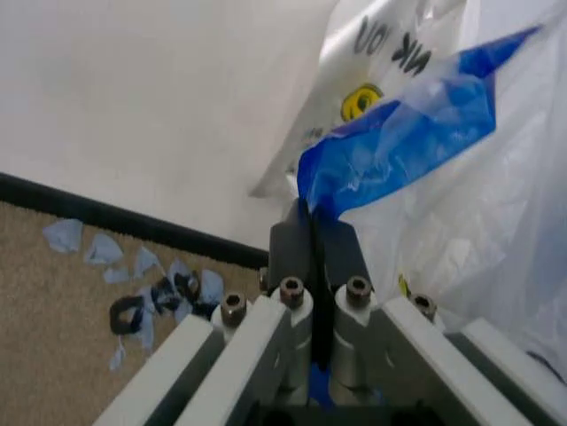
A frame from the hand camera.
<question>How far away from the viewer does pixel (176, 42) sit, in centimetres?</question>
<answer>approx. 38.9 centimetres</answer>
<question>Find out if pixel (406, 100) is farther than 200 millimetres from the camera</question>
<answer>no</answer>
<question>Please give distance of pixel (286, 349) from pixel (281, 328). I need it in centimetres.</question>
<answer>approx. 0.8 centimetres</answer>
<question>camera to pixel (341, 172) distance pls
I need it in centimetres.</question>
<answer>approx. 12.3 centimetres</answer>
